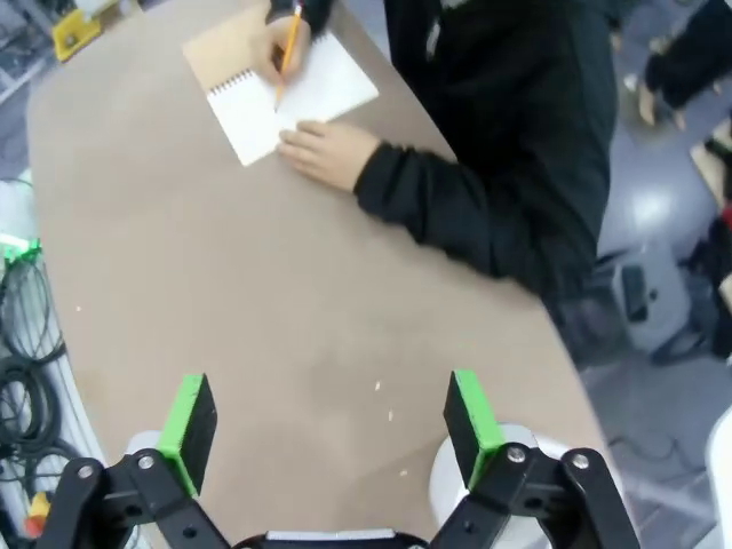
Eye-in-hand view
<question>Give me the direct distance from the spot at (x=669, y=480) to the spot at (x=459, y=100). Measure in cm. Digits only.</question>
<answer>171.7</answer>
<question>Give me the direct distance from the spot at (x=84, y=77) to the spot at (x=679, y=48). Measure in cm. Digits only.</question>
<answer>191.5</answer>
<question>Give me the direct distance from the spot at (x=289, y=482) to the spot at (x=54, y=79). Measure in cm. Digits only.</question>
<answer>81.6</answer>
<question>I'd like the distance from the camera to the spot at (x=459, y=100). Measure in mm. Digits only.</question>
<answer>487</answer>
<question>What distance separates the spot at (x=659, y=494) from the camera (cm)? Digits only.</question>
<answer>123.9</answer>
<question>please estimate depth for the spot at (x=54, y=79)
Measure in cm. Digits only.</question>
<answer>56.3</answer>
